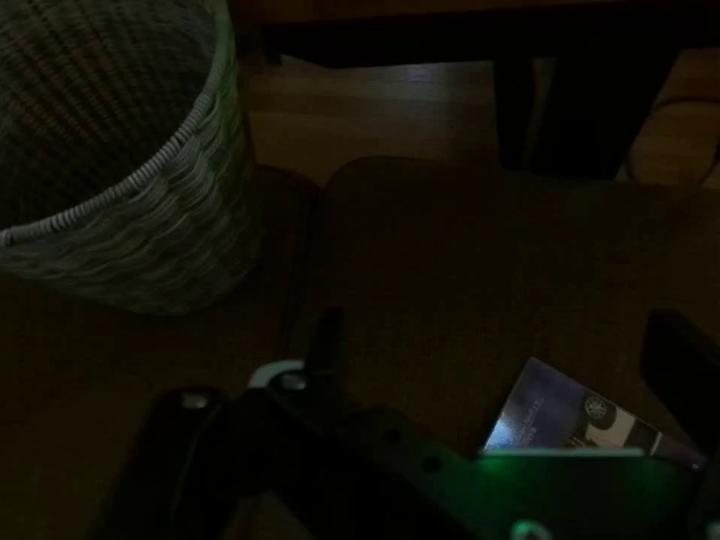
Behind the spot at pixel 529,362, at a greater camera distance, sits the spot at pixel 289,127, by 0.801 m.
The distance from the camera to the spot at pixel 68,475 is 0.544 m.
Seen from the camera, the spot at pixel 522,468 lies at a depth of 0.092 m.
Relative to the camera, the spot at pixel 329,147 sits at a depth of 1.263 m.
